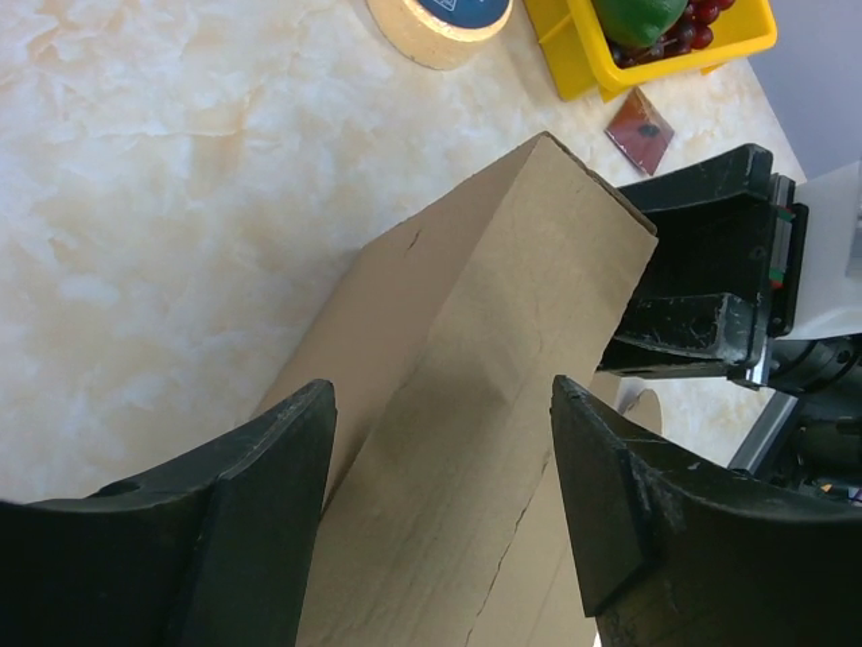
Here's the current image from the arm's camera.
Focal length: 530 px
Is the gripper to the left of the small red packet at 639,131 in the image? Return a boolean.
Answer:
True
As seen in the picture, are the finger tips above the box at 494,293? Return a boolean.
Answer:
False.
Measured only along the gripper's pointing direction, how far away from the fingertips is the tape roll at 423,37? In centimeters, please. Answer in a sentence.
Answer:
I'd say 29 cm.
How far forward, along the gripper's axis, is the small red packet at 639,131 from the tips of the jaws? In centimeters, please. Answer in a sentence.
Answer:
I'd say 36 cm.
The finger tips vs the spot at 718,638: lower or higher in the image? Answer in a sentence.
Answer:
In the image, the finger tips appear higher than the spot at 718,638.
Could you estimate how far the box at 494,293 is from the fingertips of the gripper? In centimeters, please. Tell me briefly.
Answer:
My estimate: 4 cm.
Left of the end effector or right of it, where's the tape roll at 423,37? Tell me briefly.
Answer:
Left, I think.
